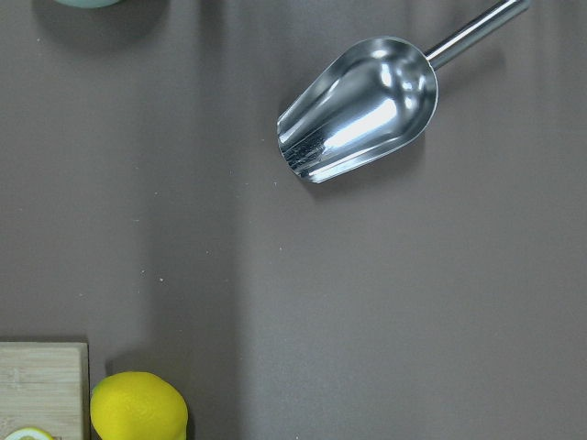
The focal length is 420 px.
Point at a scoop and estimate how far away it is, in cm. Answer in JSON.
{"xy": [370, 104], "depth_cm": 38.0}
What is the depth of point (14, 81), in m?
0.412
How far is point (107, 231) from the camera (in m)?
0.409
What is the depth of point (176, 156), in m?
0.408
